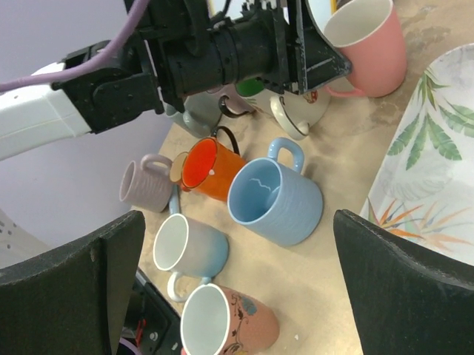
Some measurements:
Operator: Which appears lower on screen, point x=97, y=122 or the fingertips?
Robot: the fingertips
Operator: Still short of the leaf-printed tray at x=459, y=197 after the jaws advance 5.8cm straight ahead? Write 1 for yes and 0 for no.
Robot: 1
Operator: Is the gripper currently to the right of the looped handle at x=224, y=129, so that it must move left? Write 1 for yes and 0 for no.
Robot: 1
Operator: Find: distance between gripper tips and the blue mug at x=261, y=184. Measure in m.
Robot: ~0.301m
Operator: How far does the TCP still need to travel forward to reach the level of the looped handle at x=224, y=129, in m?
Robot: ~0.337m
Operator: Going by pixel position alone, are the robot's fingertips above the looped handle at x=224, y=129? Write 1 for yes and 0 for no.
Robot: 0
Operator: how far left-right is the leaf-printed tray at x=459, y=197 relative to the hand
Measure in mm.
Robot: 215mm right
